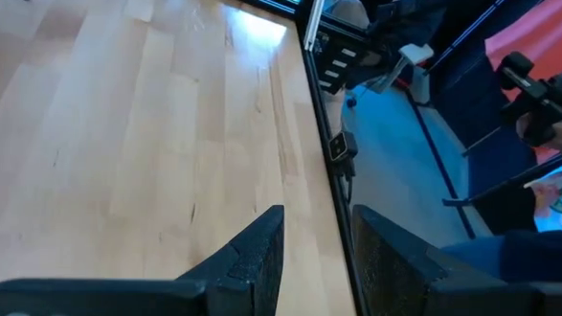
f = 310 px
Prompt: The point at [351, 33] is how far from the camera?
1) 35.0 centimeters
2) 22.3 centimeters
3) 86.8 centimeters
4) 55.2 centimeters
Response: 3

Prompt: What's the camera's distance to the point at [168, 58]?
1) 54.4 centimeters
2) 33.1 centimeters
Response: 1

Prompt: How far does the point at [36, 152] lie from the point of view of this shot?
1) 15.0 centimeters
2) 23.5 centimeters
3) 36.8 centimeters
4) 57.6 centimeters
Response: 3

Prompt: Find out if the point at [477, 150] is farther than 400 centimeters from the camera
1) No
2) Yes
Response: 1

